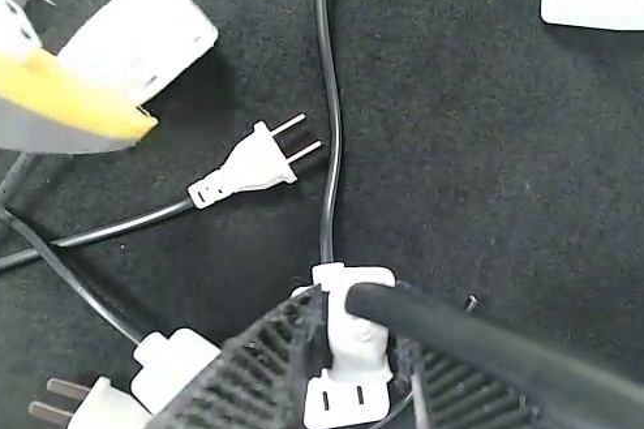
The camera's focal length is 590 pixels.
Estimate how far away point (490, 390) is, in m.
0.102
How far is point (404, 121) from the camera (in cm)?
23.5
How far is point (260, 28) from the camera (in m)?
0.241
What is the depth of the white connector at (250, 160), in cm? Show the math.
Real size ≈ 2.0 cm
Opposite edges: (236, 146), (274, 186)
Apparent size = √((274 - 236)² + (186 - 146)²) = 55 px
Depth = focal length · real size / apparent size = 590 · 2.0 / 55 = 21.5 cm
